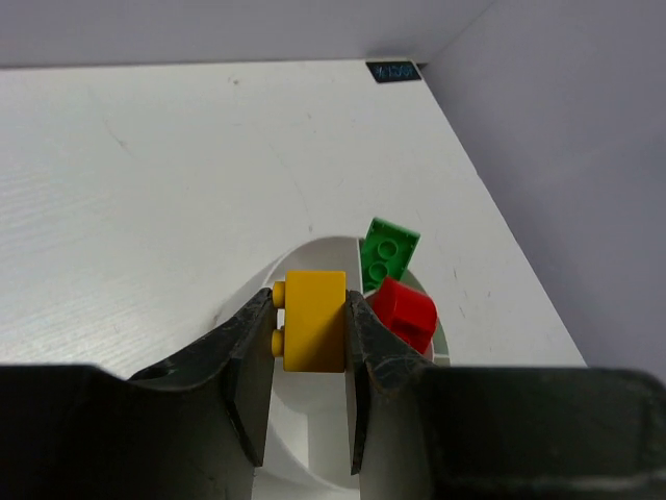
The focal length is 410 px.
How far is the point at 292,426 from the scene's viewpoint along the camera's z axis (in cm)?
27.9

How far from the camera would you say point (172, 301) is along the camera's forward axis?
0.922 feet

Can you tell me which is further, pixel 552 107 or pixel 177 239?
pixel 552 107

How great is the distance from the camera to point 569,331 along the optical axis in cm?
61.8

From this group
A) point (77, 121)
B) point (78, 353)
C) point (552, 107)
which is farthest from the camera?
point (552, 107)

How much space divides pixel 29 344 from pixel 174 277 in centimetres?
9.2

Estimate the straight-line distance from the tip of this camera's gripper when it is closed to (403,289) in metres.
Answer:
0.08

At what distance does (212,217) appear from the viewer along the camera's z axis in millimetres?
321

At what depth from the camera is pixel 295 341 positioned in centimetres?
12.4

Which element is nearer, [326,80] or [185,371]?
[185,371]

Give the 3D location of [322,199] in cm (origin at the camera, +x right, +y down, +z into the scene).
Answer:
(-0.3, -5.2, 39.4)

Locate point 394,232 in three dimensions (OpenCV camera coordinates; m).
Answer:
(0.044, -0.013, 0.255)

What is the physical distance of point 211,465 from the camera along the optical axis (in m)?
0.07

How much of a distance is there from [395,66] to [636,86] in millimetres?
290

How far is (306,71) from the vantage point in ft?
1.47

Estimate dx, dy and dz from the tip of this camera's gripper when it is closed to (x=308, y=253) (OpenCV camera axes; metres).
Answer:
(-0.005, -0.017, 0.102)

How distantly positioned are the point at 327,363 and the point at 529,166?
571mm

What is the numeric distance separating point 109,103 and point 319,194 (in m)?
0.19

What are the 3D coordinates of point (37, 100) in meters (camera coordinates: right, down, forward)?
(-0.197, -0.105, 0.277)

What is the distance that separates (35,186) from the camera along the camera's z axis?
0.26 metres

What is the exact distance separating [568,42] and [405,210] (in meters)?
0.31

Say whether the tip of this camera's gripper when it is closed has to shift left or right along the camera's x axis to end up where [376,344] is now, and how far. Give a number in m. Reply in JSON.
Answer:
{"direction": "right", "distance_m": 0.017}

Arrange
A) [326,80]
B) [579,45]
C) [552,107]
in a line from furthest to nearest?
1. [552,107]
2. [579,45]
3. [326,80]

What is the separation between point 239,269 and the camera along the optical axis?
0.32 meters

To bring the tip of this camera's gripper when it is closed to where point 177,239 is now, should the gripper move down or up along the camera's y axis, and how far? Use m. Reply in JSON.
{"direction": "up", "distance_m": 0.028}

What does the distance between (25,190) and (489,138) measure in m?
0.58

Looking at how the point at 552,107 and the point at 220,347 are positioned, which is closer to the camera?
the point at 220,347
